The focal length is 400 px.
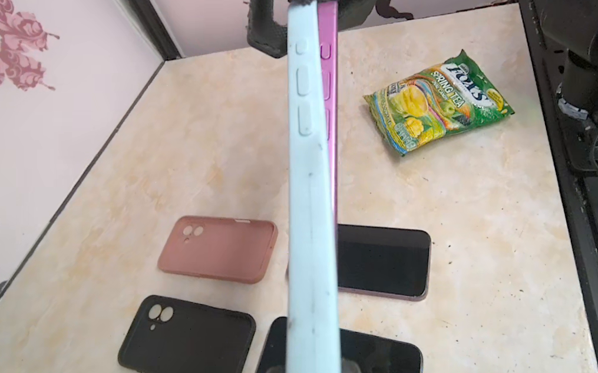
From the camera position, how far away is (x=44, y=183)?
0.681m

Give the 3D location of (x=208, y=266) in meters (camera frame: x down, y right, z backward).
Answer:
(0.088, -0.108, -0.481)

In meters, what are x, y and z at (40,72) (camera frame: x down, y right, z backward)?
(-0.186, -0.446, -0.680)

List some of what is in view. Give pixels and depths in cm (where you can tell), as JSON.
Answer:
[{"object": "pale blue silicone phone case", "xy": [311, 227], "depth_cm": 9.0}, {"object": "slim pink phone", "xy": [330, 122]}]

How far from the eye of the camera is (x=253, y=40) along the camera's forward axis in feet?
0.523

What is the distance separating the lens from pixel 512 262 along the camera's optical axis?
0.372m

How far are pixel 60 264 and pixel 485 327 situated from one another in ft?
1.803

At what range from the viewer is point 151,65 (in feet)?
2.964

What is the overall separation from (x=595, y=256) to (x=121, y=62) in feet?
2.819

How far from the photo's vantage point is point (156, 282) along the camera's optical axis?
1.625ft

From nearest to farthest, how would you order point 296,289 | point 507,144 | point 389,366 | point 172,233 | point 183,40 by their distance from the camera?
1. point 296,289
2. point 389,366
3. point 507,144
4. point 172,233
5. point 183,40

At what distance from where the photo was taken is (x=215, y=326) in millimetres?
429

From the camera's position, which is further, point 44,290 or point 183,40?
point 183,40

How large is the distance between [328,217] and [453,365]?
306mm

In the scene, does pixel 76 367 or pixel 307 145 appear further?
pixel 76 367

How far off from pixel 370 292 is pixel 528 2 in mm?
502

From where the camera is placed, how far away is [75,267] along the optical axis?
55.9 cm

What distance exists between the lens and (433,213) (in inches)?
16.89
